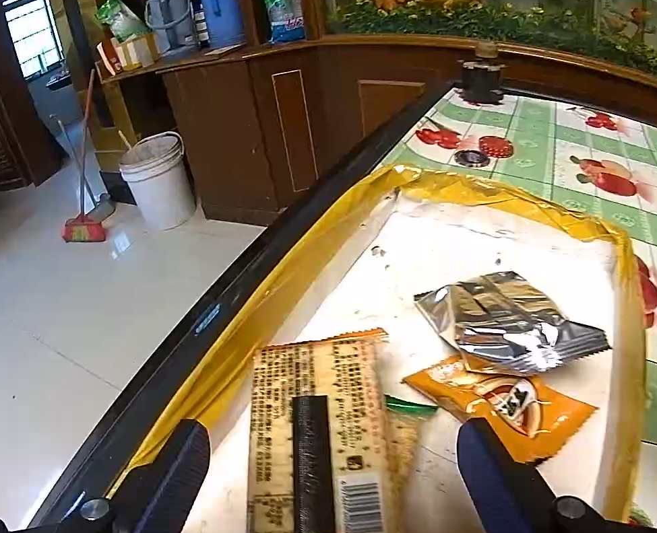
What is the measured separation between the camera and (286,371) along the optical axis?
172mm

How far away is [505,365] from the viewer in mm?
170

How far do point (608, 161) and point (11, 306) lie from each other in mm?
2232

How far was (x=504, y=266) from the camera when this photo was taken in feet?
0.866

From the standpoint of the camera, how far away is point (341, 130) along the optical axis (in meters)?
1.465

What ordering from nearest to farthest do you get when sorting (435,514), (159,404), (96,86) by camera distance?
(435,514) → (159,404) → (96,86)

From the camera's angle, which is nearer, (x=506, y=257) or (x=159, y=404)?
(x=159, y=404)

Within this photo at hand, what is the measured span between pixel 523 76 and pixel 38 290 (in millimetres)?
2156

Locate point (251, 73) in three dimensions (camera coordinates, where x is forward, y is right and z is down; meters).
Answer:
(1.286, -0.257, -0.661)

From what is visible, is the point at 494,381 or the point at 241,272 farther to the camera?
the point at 241,272

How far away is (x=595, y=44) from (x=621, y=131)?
2.575 ft

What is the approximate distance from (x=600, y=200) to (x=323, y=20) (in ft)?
4.061

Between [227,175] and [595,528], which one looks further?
[227,175]

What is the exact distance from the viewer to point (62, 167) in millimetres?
2999

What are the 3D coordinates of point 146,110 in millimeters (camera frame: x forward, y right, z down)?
(1773, -866, -771)

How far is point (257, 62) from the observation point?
4.176ft

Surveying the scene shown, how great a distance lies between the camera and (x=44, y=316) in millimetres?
1487

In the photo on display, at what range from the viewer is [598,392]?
0.593 feet

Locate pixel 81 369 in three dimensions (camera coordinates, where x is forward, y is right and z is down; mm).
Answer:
(1232, -865, 336)

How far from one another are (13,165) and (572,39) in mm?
3887

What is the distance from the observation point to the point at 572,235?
0.834ft

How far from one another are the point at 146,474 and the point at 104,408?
1273mm

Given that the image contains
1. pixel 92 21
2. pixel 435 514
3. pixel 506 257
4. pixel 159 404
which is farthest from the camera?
pixel 92 21
